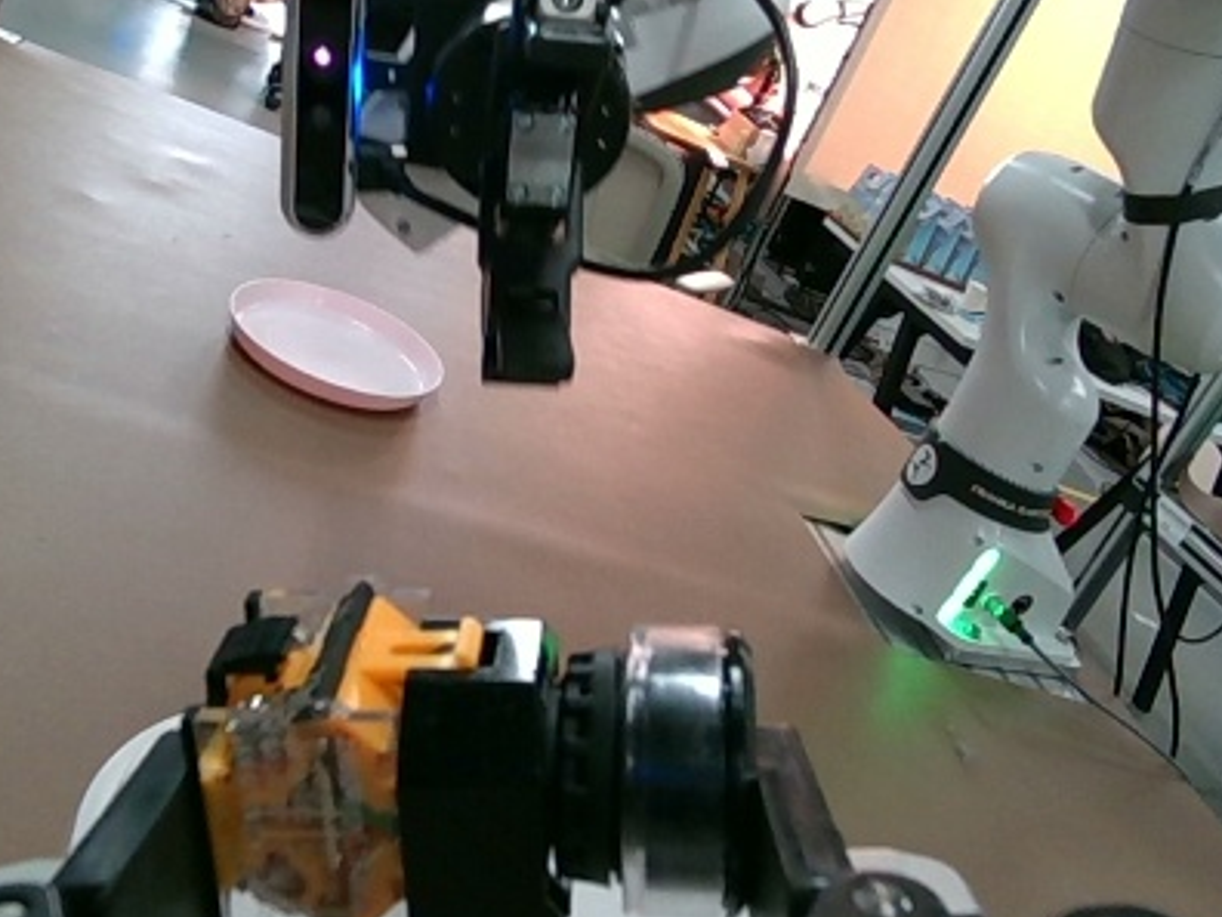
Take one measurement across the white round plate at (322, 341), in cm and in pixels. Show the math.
Actual span ~ 17.5 cm
Edges: (233, 312), (438, 380)
Span in the image = sqrt((438 - 233)**2 + (380 - 312)**2) = 216 px
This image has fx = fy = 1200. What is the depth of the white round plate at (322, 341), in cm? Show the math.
Depth = focal length * actual span / span in the image = 1200 * 17.5 / 216 = 97.2 cm
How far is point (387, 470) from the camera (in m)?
0.872
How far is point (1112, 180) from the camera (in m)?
0.901
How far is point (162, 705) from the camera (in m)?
0.569
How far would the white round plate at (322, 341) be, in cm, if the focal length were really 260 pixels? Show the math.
Depth = focal length * actual span / span in the image = 260 * 17.5 / 216 = 21.1 cm
